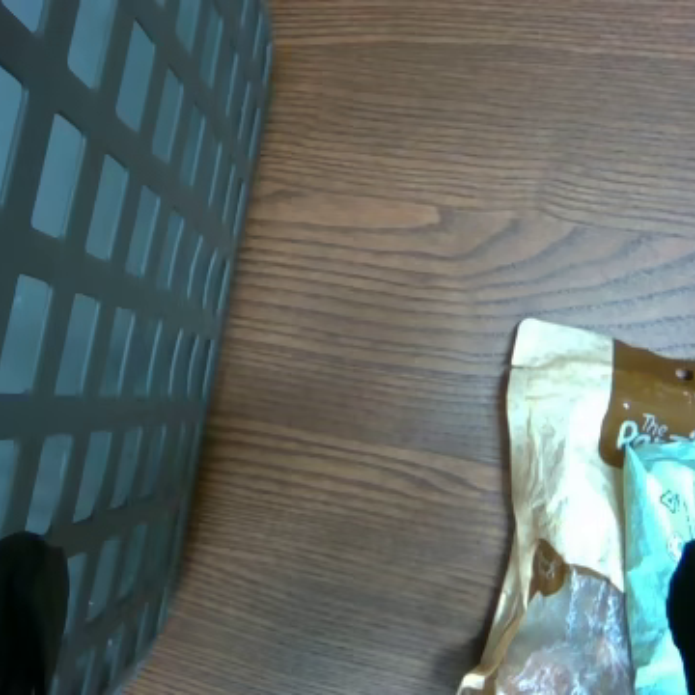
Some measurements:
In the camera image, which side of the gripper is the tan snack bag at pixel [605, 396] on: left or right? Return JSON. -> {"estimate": "right"}
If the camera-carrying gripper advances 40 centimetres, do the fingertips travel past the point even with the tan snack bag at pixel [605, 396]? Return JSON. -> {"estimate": true}
